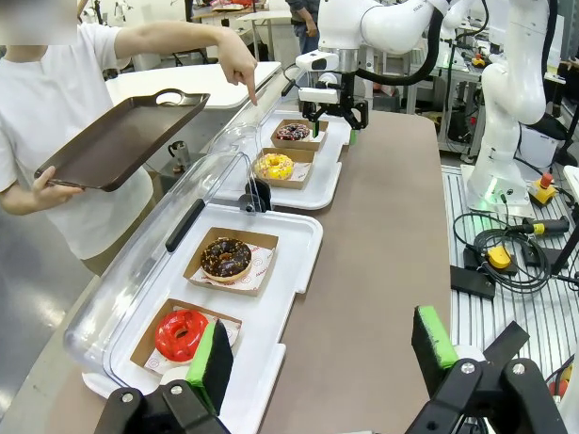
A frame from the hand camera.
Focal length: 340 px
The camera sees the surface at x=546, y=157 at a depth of 1.700 m.
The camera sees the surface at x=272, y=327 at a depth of 0.518 m.
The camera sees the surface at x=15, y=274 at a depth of 1.644 m.
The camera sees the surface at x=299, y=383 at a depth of 0.455 m.
